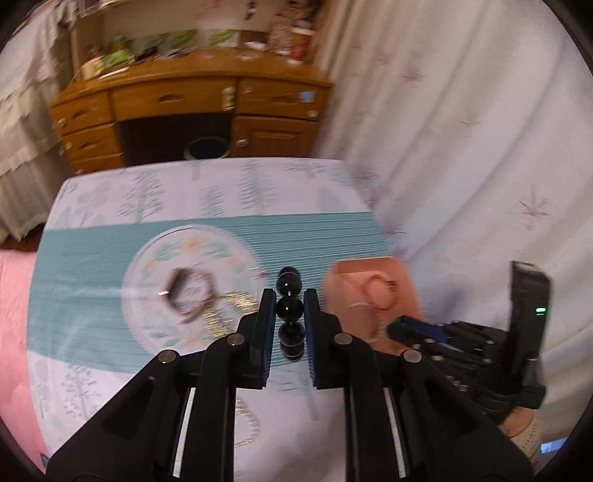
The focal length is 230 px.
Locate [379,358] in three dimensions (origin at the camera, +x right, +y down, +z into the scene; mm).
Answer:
(33, 47, 71)

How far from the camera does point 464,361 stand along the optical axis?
11.5 centimetres

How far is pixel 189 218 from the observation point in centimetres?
33.9

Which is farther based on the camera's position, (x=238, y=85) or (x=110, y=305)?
(x=238, y=85)

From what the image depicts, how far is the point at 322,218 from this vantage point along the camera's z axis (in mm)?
399

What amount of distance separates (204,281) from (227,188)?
0.18m

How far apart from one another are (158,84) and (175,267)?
0.70 meters

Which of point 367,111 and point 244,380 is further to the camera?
point 367,111

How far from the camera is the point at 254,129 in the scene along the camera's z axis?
838mm

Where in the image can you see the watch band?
[189,293]

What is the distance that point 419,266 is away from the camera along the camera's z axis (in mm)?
441

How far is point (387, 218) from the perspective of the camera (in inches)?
22.65

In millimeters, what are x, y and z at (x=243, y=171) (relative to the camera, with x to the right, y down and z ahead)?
(-91, -118, 423)

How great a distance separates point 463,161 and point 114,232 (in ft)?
2.13

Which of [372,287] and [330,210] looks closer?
[372,287]

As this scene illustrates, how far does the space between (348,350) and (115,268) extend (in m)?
0.34

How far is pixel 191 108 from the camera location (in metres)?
0.69

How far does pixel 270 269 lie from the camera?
0.32m
